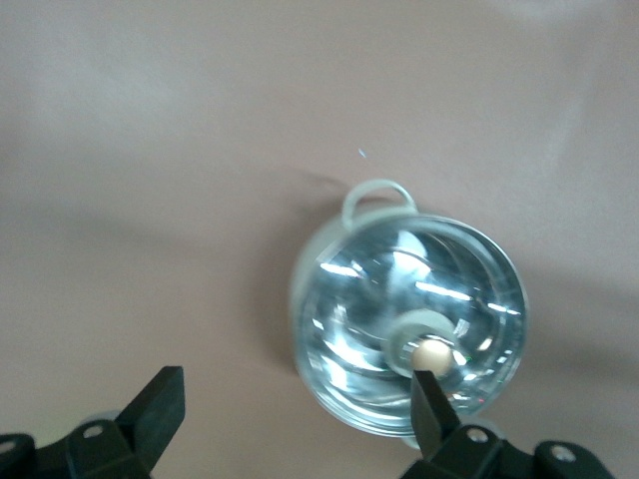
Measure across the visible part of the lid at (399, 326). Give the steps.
Real size ≈ 24.2 cm
Opposite edges: (344, 422), (460, 222)
Size in the image = √((460 − 344)² + (422 − 222)²) = 231 px
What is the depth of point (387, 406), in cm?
43.1
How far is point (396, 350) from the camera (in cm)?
35.4
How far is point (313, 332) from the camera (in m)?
0.402
